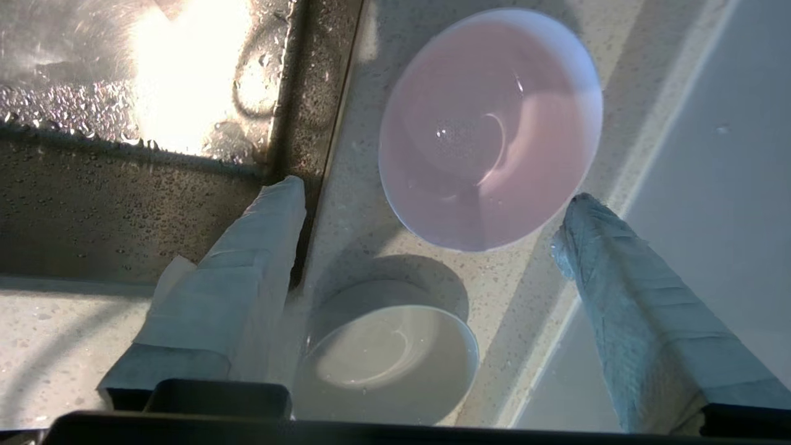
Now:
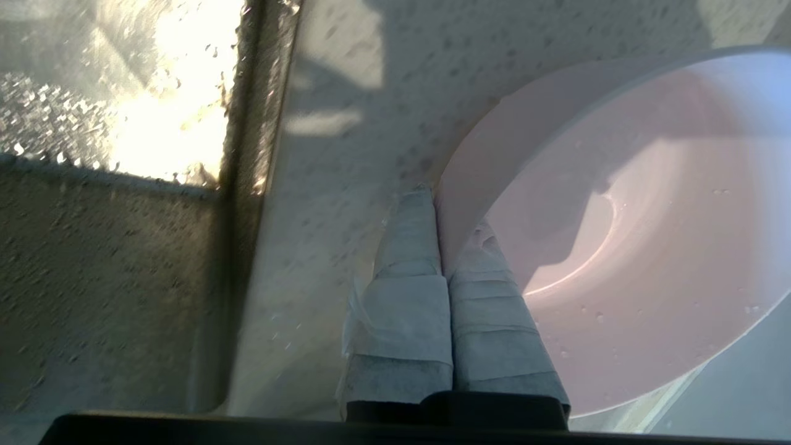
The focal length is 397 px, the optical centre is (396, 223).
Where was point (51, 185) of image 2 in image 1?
[142, 164]
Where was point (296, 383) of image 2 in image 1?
[345, 269]
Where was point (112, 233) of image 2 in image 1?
[194, 196]
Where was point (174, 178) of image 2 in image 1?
[232, 159]
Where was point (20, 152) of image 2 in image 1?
[122, 140]
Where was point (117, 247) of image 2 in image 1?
[199, 204]
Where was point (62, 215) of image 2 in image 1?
[157, 183]
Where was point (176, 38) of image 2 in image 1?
[237, 52]
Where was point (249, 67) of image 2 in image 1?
[291, 72]
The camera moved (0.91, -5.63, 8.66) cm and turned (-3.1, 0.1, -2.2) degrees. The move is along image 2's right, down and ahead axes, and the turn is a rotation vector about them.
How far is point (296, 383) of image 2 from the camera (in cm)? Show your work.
Same point in image 1: (345, 269)
Lens distortion: small
Corrected for the turn = (345, 269) rotated by (3.1, -0.1, 2.2) degrees = (343, 245)
Parallax in y = 245 - 383 = -138 px
Pixels from centre = 245 - 223 = 22 px
Depth = (focal length · move down - pixels from centre · move ahead) / parallax = (397 · (-5.63) - 22 · 8.66) / (-138) = (-2235.11 - 190.52) / (-138) = -2425.63 / (-138) = 17.6 cm
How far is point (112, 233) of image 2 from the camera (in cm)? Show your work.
Same point in image 1: (194, 196)
Lens distortion: small
Corrected for the turn = (194, 196) rotated by (3.1, -0.1, 2.2) degrees = (194, 166)
Parallax in x = 194 - 112 = 82 px
Pixels from centre = 194 - 396 = -202 px
Depth = (focal length · move right - pixels from centre · move ahead) / parallax = (397 · 0.91 - (-202) · 8.66) / 82 = (361.27 - (-1749.32)) / 82 = 2110.59 / 82 = 25.7 cm
